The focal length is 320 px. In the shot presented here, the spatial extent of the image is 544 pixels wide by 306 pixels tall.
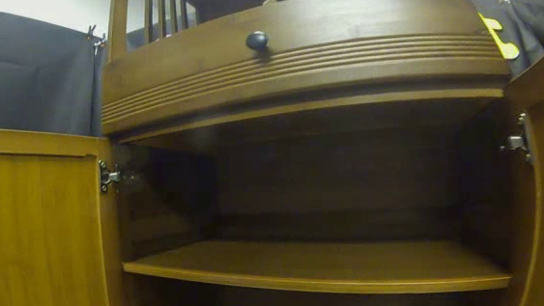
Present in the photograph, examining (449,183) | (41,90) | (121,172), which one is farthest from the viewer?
(41,90)

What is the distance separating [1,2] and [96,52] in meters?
0.616

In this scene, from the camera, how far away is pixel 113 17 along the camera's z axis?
51.3 cm

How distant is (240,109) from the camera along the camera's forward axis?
375mm

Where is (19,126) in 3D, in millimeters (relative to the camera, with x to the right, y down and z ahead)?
(-970, -171, 933)

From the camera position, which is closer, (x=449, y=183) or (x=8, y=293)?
(x=8, y=293)

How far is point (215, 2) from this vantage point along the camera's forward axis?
0.879 meters

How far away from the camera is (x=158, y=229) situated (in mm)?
518

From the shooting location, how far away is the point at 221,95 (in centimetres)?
37.5

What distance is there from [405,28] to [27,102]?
1.315m

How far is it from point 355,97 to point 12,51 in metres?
1.375

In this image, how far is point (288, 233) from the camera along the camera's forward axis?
68.1cm

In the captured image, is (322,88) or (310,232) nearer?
(322,88)

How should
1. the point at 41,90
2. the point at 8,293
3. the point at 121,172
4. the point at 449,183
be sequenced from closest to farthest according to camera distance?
the point at 8,293
the point at 121,172
the point at 449,183
the point at 41,90

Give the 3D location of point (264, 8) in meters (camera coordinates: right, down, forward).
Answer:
(0.004, -0.225, 0.385)

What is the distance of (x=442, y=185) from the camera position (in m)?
0.605

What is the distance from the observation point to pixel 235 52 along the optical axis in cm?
38.3

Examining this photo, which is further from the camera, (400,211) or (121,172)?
(400,211)

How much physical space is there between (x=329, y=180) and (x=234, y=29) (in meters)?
0.417

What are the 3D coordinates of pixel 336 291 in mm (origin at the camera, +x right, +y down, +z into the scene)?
(82, 169, 314)

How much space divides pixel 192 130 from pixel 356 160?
0.388 meters

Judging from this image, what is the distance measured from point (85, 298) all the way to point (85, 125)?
3.510ft

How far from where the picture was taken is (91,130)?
119.4 centimetres
